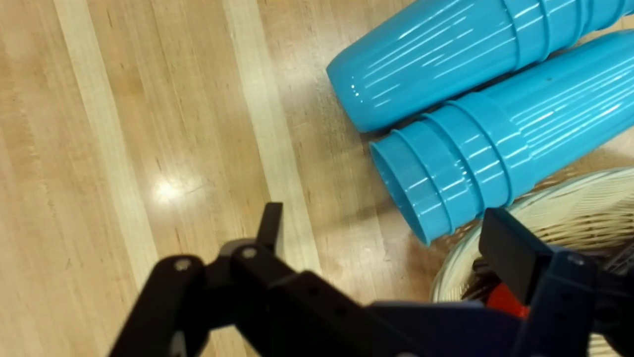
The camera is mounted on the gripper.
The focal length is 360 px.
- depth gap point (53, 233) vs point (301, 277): 22.0 cm
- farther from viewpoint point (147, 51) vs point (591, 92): point (147, 51)
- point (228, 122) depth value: 28.5 cm
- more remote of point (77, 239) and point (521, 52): point (77, 239)
